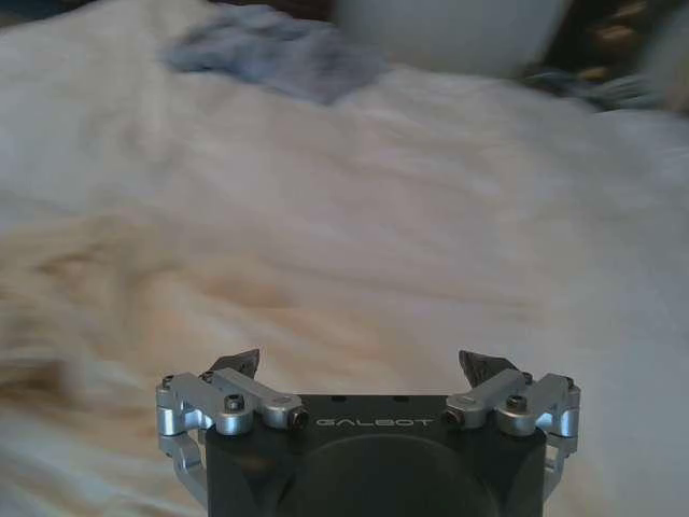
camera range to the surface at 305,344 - 16.8 inches
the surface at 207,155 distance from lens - 26.3 inches
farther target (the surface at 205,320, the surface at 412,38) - the surface at 412,38
